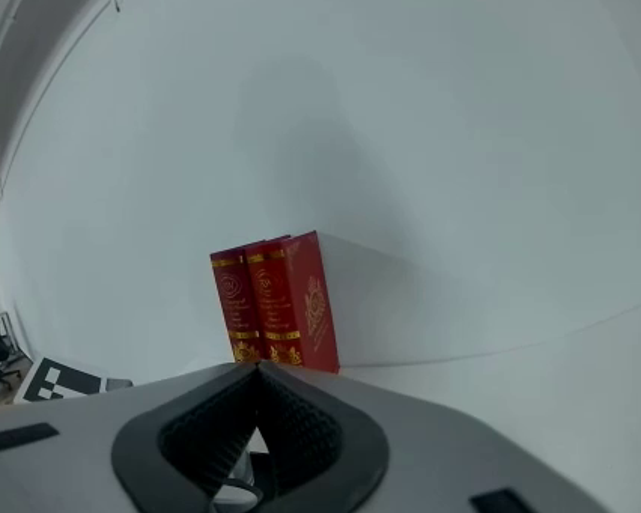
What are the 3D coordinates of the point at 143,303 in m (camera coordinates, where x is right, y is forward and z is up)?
(-0.485, 0.504, -0.139)

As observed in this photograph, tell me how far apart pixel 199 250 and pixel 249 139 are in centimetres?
25.7

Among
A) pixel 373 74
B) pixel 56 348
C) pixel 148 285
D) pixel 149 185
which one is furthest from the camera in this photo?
pixel 56 348

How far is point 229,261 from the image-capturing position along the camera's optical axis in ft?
0.810

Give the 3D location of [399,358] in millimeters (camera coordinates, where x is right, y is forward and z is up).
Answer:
(151, 411, -185)

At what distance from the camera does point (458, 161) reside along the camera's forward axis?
337 millimetres

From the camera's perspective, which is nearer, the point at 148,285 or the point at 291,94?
the point at 291,94

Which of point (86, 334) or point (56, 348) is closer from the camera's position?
point (86, 334)

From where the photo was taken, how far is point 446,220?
358 mm

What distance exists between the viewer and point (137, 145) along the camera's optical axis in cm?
42.0

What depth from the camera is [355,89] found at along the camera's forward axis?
0.338 meters

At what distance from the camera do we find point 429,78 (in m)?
0.316

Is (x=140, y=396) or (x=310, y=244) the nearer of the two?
(x=140, y=396)

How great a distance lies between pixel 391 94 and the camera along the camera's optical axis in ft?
1.087

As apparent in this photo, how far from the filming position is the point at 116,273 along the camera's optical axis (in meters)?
0.507

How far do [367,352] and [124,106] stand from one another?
2.849 ft

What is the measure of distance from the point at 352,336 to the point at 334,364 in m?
0.061

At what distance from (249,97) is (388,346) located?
1.753 ft

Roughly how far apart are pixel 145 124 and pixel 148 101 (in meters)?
0.063

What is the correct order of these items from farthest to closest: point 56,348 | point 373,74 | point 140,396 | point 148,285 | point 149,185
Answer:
point 56,348 → point 148,285 → point 149,185 → point 373,74 → point 140,396

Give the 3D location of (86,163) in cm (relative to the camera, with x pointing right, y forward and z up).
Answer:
(-75.5, 46.3, 32.0)

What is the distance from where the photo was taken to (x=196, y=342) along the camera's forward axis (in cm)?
49.0

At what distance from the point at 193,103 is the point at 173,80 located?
106 mm
